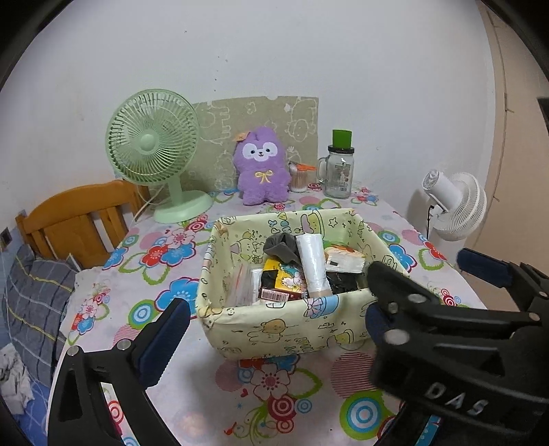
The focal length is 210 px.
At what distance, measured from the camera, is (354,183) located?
0.663m

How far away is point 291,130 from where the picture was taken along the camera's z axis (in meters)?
0.570

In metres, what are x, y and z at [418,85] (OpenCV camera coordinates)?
(0.533, -0.578, 0.493)

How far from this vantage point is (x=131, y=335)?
220 millimetres

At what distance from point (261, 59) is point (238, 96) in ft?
0.452

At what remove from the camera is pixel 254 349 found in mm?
184

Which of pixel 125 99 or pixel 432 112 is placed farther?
pixel 432 112

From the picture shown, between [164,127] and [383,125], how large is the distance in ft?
2.168

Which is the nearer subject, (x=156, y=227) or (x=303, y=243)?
(x=303, y=243)

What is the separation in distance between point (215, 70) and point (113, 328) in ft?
2.126

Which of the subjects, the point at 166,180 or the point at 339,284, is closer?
the point at 339,284

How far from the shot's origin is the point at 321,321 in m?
0.171

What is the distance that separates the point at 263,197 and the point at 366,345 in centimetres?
41.3

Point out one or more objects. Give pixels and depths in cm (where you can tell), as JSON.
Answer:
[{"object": "wooden chair", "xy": [79, 220]}, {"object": "purple plush toy", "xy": [263, 166], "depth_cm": 50.5}, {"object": "grey plaid cushion", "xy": [31, 309]}, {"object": "green desk fan", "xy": [154, 148], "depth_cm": 33.7}, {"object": "white plastic roll", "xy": [311, 264], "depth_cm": 21.7}, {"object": "pale yellow fabric basket", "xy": [275, 329], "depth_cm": 16.4}]

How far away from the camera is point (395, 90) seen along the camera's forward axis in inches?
20.07

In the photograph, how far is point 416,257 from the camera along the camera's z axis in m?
0.339

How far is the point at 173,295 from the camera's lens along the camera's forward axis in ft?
0.945

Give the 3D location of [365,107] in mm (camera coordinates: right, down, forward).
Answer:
(289, -432, 546)
